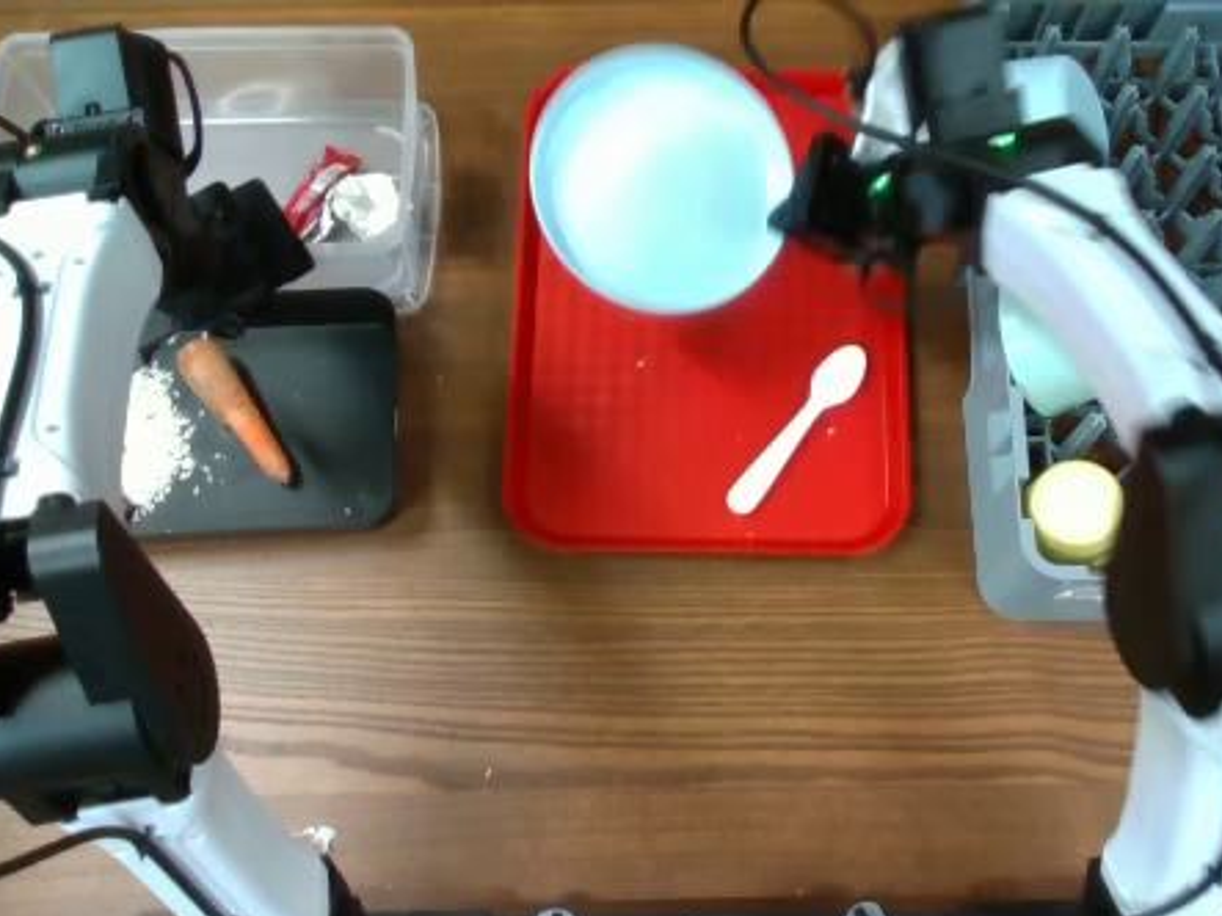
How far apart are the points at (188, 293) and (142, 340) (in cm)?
5.7
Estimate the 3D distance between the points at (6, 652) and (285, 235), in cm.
36.9
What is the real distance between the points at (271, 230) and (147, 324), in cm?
9.5
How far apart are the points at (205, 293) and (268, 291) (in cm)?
4.9
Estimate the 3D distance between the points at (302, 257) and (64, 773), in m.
0.394
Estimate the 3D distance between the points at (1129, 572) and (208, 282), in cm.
52.4
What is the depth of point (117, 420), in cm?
53.0
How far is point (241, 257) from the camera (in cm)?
76.1
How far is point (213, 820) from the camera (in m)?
0.566
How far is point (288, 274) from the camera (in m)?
0.785
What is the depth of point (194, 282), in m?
0.713
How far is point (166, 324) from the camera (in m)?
0.753
